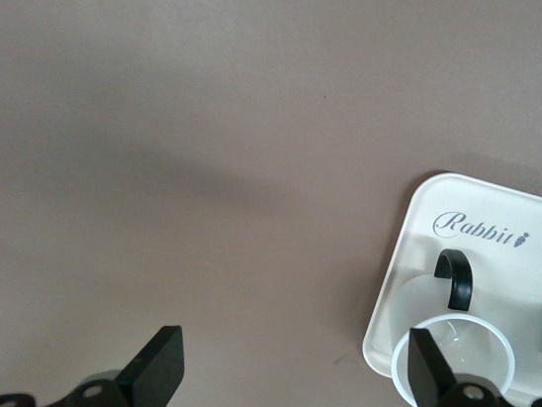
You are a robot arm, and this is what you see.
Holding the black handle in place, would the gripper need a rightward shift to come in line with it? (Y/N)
Y

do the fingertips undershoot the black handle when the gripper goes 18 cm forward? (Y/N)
N

